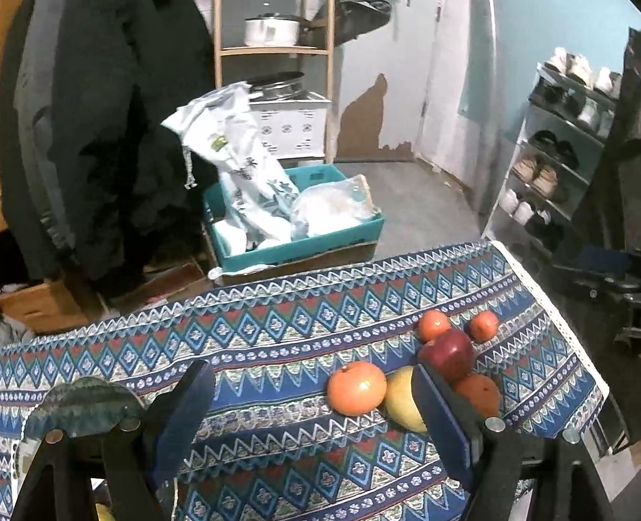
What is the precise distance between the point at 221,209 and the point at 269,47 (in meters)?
0.43

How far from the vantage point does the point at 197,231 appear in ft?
2.05

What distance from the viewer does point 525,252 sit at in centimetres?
107.1

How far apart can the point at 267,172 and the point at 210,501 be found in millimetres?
615

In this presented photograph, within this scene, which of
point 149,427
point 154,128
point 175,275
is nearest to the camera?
point 149,427

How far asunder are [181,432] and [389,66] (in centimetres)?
182.6

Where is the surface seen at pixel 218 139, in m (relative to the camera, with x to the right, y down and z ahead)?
(-0.178, -0.217, 0.469)

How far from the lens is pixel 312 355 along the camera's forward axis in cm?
35.4

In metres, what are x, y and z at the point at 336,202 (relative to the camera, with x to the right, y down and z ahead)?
(0.035, -0.123, 0.614)

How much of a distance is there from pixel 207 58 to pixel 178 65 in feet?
0.42

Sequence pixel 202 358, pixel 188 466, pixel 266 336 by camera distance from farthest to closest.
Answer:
1. pixel 266 336
2. pixel 202 358
3. pixel 188 466

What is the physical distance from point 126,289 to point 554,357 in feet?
3.36

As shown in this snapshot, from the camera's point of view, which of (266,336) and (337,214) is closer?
(266,336)

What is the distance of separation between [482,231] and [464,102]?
0.80 m

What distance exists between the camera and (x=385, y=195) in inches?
57.65

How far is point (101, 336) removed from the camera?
31.9cm

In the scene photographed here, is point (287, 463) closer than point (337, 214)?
Yes

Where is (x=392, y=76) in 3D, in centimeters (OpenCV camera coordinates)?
(42.0, -107.8, 144.6)

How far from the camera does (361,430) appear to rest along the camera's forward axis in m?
0.29

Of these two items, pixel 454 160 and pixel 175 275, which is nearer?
pixel 175 275

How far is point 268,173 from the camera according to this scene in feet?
2.11

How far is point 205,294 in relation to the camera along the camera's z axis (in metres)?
0.38

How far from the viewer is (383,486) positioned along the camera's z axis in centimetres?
23.2
